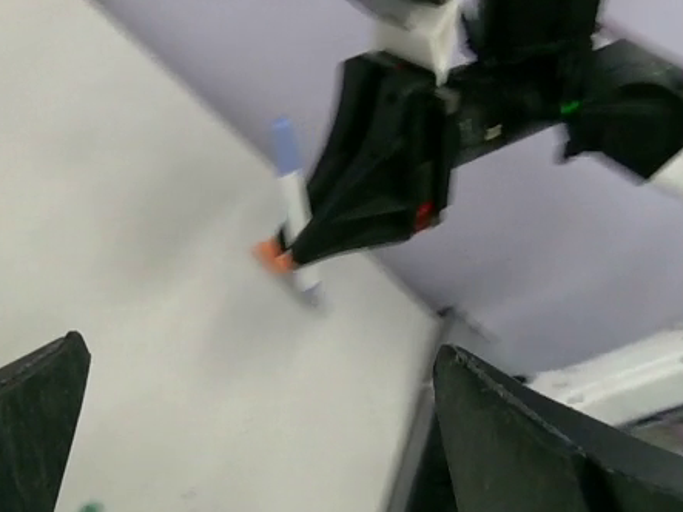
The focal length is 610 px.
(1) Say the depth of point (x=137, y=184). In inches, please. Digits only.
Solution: 25.5
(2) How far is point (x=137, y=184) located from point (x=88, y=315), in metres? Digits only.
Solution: 0.188
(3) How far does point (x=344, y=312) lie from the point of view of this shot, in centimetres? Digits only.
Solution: 75.1
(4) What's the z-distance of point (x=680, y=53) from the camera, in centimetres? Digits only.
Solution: 69.3
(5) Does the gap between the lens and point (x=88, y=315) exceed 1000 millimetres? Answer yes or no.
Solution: no
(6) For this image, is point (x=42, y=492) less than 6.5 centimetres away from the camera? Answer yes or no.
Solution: no
